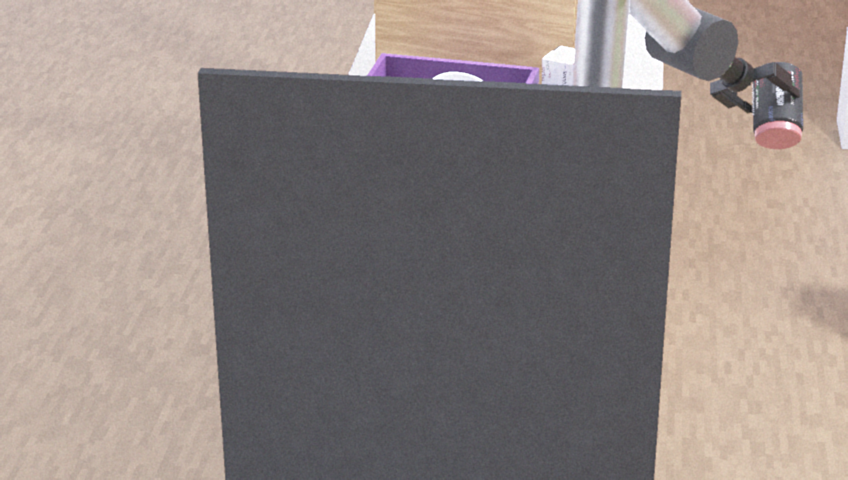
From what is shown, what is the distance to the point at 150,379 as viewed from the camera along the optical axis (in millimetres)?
4249

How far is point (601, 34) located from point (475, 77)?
50.9cm

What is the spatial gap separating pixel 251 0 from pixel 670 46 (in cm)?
374.2

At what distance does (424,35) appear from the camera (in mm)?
3453

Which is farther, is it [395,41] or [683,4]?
[395,41]

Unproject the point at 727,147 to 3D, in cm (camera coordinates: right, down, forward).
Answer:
(90.9, -27.7, 536.3)

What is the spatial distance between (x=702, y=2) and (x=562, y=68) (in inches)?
131.02

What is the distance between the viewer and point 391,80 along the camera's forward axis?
2.455 m

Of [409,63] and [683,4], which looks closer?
[683,4]

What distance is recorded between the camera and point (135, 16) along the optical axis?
248.96 inches

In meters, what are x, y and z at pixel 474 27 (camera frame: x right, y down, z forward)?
(0.096, -0.404, 3.406)

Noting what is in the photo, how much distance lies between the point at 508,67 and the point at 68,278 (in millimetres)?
1801

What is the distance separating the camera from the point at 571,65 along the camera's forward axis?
3218mm

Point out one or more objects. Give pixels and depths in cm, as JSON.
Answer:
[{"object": "jar", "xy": [778, 112], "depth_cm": 307.9}]

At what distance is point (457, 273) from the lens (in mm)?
2578

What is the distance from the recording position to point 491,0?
3.367 metres

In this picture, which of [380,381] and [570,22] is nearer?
[380,381]

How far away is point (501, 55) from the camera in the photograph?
11.193 ft
